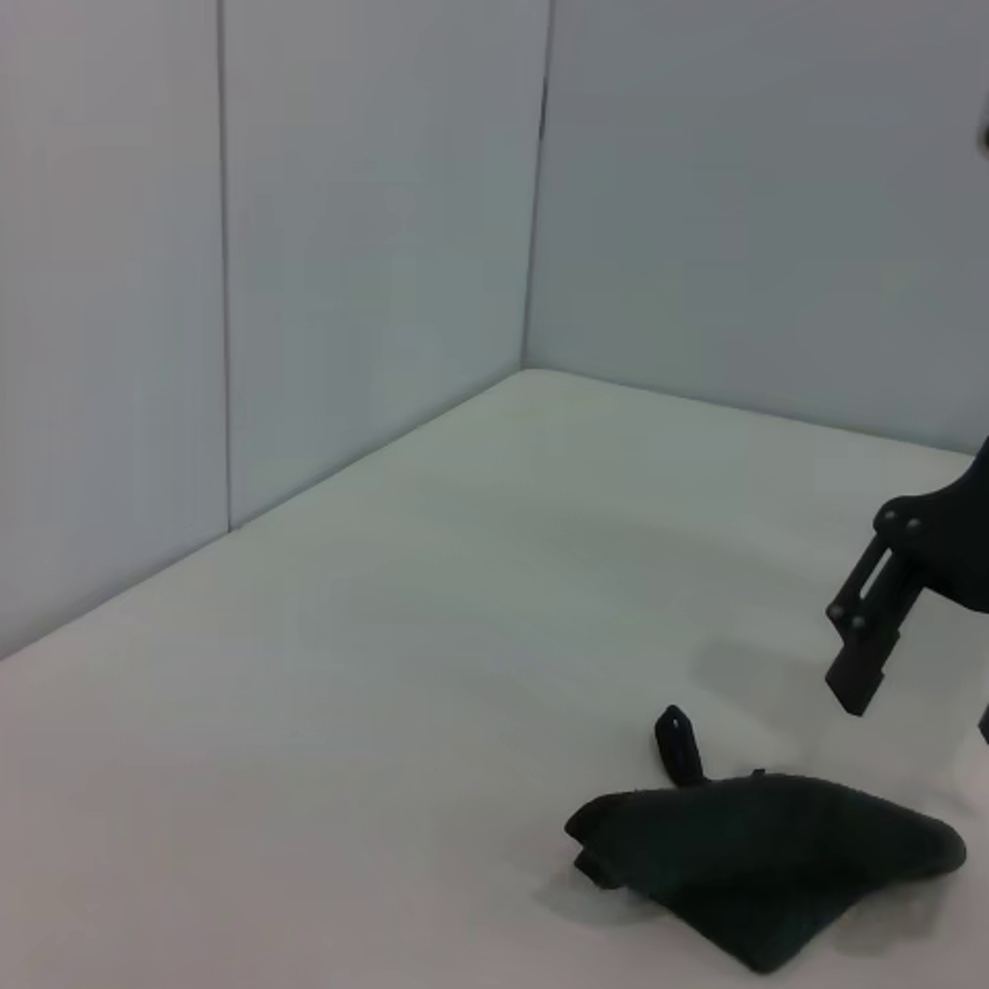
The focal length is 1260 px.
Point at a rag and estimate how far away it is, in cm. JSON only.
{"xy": [766, 859], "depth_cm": 42.8}
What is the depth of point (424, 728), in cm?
54.7
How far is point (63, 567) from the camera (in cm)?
60.3
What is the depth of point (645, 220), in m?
0.937
